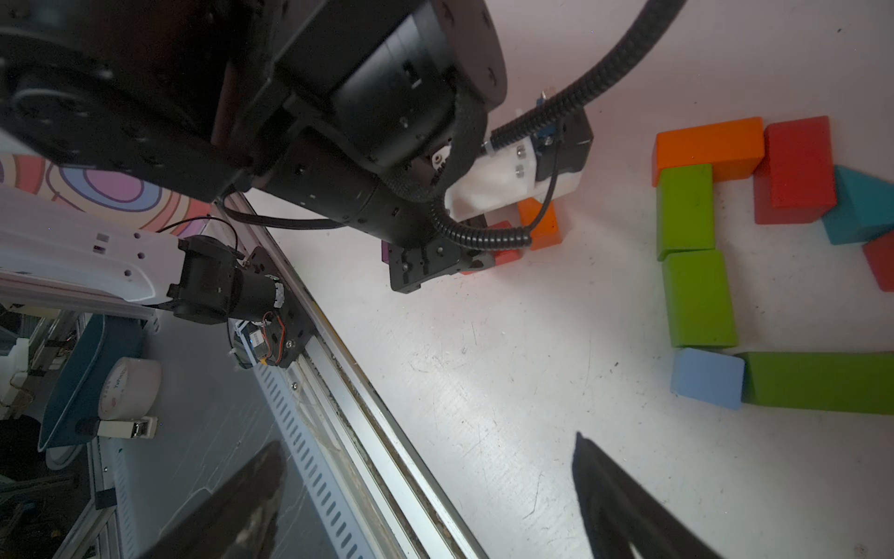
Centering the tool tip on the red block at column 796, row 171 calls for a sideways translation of 9.4 in right.
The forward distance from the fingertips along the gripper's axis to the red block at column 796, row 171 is 6.1 in.
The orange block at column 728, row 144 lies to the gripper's right.
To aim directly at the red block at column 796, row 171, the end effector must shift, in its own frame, up.
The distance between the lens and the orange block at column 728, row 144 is 9.0 in.
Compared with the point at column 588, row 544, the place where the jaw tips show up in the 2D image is higher.
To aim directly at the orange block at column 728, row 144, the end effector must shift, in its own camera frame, up.
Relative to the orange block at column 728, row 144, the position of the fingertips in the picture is lower.
